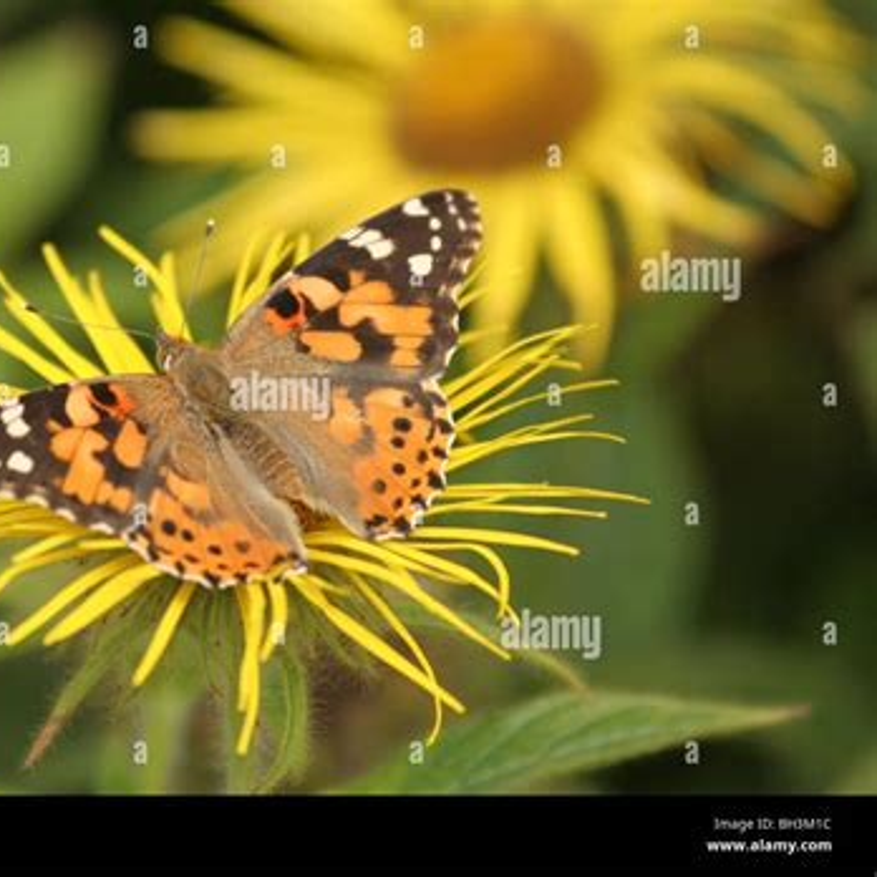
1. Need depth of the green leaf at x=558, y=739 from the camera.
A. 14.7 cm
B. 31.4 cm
B
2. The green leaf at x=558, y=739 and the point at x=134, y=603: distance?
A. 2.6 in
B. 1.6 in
B
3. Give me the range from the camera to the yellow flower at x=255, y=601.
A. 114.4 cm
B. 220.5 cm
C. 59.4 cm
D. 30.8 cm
D
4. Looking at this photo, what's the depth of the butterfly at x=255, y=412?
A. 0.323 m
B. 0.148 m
A
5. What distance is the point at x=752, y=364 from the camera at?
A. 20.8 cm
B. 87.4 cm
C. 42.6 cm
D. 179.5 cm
C
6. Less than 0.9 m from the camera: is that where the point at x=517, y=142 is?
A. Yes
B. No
A
